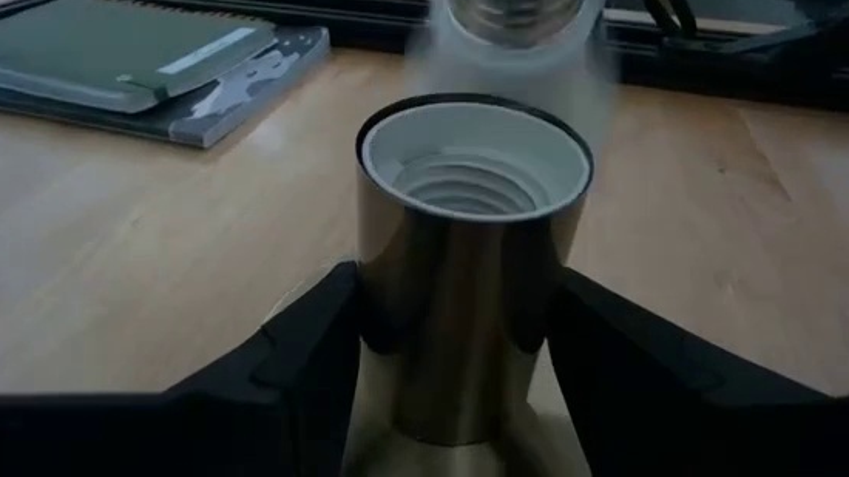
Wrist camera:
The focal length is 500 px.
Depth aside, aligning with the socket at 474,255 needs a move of 1 millimetre right and 21 millimetres up.
